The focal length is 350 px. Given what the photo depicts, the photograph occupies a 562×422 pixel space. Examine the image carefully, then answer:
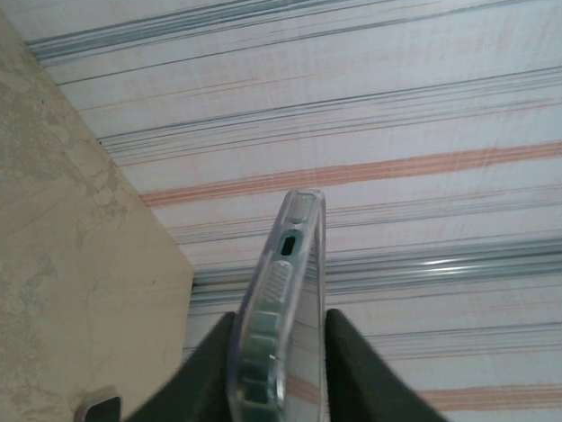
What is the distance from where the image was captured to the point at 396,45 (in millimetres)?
390

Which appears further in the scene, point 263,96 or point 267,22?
point 263,96

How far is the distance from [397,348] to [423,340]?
54 mm

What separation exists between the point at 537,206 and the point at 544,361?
280mm

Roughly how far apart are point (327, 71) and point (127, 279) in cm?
40.2

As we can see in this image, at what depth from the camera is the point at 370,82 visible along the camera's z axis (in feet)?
1.398

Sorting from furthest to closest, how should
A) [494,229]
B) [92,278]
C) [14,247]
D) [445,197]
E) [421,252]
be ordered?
[421,252] → [494,229] → [445,197] → [92,278] → [14,247]

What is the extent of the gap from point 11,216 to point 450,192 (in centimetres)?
60.6

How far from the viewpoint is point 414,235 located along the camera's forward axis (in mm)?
691

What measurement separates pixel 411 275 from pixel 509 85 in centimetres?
43.6

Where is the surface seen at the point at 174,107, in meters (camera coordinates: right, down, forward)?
(-0.137, -0.133, 0.447)

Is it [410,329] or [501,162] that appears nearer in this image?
[501,162]

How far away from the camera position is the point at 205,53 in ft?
1.286

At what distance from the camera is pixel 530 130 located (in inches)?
19.27

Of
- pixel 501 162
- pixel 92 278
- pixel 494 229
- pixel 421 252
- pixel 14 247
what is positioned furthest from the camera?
pixel 421 252

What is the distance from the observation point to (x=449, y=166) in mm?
543

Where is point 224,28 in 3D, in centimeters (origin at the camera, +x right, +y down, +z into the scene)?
(-6.1, -19.5, 37.0)

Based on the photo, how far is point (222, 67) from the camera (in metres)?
0.406

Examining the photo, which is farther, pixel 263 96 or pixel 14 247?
pixel 263 96

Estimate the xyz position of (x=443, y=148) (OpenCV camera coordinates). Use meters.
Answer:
(0.239, -0.091, 0.515)

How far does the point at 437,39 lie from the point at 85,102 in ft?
1.402

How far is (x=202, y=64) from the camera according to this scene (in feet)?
1.319

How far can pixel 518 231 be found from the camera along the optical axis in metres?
0.688
